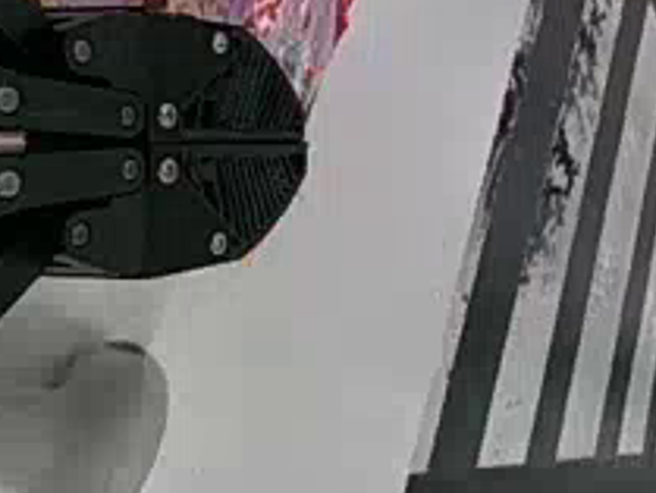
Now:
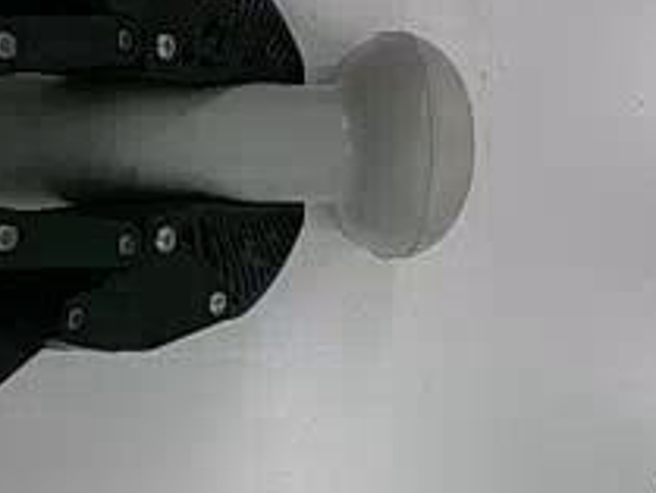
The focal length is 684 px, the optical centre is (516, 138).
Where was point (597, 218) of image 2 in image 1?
[330, 405]
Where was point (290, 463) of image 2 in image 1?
out of view
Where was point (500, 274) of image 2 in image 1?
[229, 467]
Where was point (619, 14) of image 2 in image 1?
[378, 234]
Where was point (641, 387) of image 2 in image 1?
out of view
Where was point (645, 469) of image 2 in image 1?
out of view
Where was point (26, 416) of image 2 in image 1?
out of view
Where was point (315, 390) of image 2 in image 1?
out of view
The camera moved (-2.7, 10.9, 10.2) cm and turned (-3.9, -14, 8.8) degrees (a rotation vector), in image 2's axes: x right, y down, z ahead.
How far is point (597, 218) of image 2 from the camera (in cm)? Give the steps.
In image 1: (330, 405)
Lens distortion: small
Without the rotation = (330, 405) rotated by (3.9, 14, -8.8) degrees = (540, 357)
Shift in y = 357 − 218 = 139 px
Pixels from centre = 357 − 138 = 219 px
Depth = (focal length × move down − pixels from centre × move ahead) / shift = (684 × 10.9 − 219 × 10.2) / 139 = (7455.6 − 2233.8) / 139 = 5221.8 / 139 = 37.6 cm
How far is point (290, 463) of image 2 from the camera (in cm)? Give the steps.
In image 1: out of view, so can't triangulate
Depth by eye ≈ 22.9 cm
